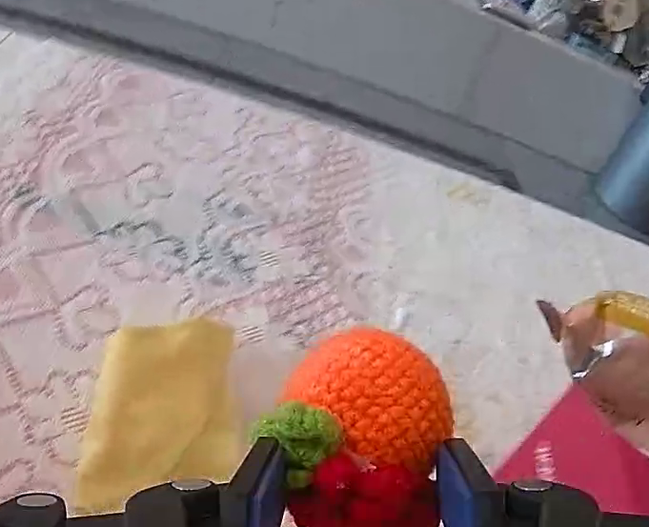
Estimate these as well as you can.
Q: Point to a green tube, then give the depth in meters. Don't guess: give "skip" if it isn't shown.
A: skip
